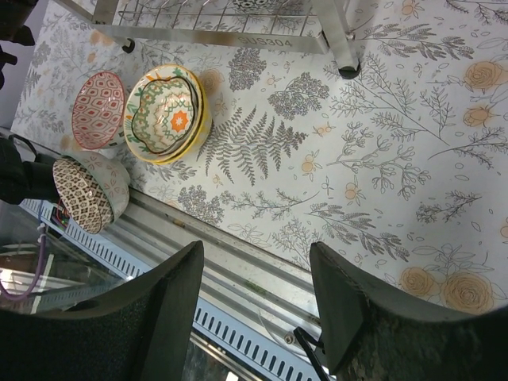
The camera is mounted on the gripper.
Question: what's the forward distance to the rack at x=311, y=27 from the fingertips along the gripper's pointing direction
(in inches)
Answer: 12.2in

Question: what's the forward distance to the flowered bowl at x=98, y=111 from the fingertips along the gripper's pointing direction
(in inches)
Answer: 13.1in

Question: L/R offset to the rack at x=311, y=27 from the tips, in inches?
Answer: 2.6in to the right

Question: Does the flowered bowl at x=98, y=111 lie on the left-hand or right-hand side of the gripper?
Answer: Left

